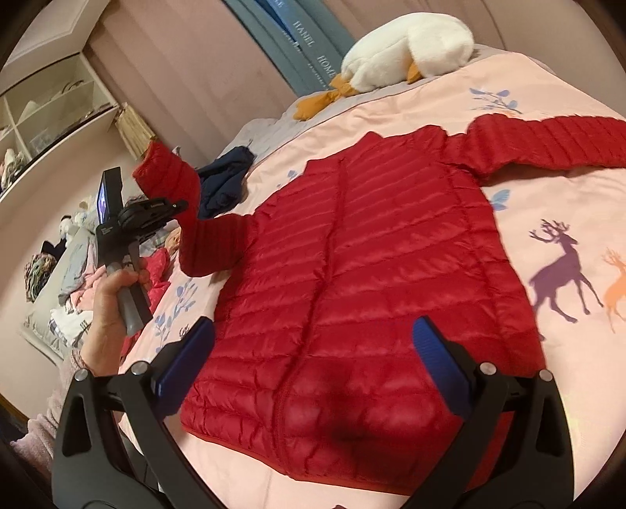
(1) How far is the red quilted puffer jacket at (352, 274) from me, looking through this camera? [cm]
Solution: 25.4 cm from the camera.
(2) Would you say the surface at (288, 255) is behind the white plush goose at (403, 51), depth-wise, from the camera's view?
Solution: No.
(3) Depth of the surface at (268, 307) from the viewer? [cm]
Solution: That's 29.4 cm.
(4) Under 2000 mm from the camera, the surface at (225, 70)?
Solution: Yes.
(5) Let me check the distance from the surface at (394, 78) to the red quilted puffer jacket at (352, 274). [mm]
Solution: Best guess: 711 mm.
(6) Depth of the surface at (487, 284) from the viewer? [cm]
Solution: About 16.3 cm.
